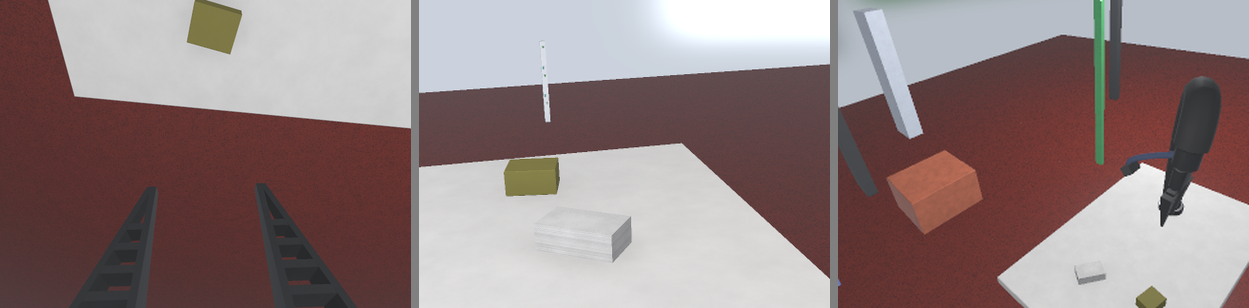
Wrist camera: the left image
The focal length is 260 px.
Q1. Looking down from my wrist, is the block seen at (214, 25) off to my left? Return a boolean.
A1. False

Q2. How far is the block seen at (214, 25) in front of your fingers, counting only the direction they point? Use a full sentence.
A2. The block seen at (214, 25) lies ahead of the gripper tips, along the gripper axis, by 11.3 in.

